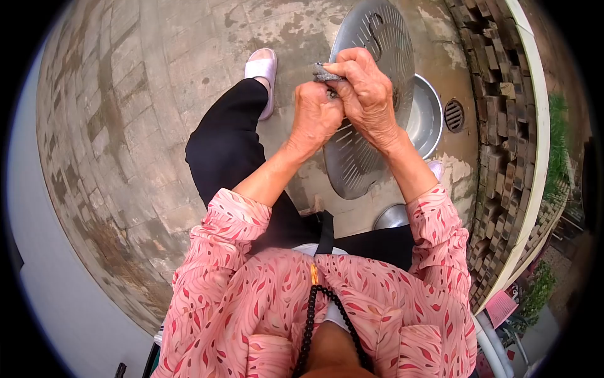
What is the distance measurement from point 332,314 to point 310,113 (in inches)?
9.19

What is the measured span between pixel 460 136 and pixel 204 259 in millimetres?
1050

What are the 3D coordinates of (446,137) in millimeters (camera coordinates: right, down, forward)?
(660, -226, 681)

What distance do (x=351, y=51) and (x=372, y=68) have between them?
3.1cm

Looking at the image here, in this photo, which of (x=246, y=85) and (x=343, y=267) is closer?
(x=343, y=267)

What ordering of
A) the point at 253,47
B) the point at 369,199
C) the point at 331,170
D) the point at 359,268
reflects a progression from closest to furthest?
the point at 359,268 → the point at 331,170 → the point at 253,47 → the point at 369,199

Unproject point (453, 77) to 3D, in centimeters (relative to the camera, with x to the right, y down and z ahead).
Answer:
(68.3, -49.5, 56.1)

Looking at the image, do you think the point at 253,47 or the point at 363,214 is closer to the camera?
the point at 253,47

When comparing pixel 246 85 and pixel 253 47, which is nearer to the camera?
pixel 246 85

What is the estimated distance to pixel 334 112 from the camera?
0.215m

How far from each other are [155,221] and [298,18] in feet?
3.513

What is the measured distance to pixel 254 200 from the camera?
24.5 cm

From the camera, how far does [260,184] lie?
242 mm

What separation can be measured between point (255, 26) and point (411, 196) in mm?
675

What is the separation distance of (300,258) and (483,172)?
1.054m

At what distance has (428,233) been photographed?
227 mm

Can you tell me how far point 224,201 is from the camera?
0.784 ft

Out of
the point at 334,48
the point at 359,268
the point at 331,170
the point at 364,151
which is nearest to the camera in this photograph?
the point at 334,48

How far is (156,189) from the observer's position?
686mm

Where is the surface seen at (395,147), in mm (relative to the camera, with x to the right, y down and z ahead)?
(116, -49, 219)

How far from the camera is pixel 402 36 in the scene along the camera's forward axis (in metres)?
0.305

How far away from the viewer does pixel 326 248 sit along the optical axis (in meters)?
0.364

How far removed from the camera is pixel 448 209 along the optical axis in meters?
0.222
